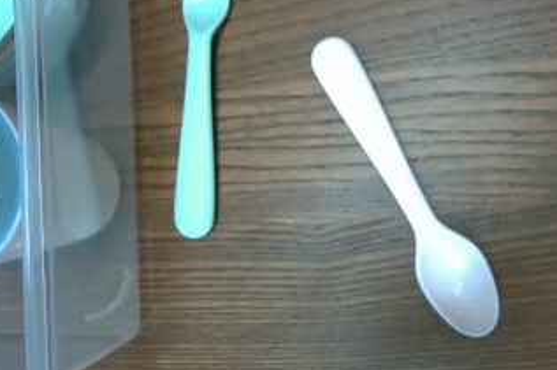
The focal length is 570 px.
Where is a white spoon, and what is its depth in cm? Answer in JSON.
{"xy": [452, 269], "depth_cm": 26.7}
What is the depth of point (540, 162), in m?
0.268
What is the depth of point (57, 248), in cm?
22.1
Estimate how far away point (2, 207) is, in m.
0.205
